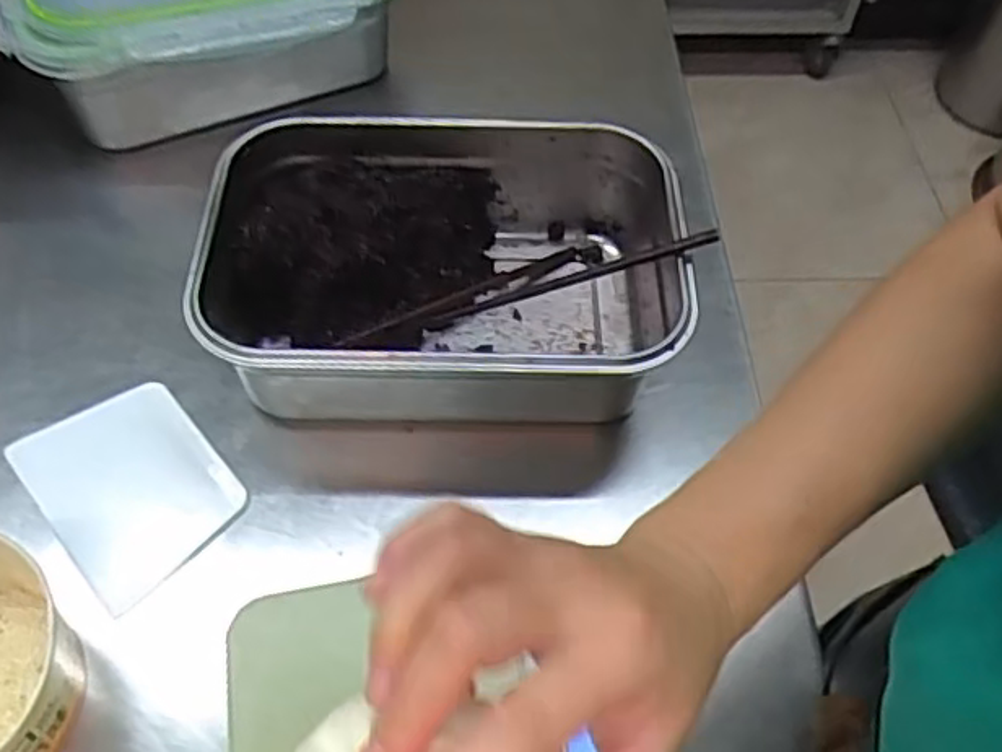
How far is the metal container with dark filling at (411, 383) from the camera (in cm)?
57.3
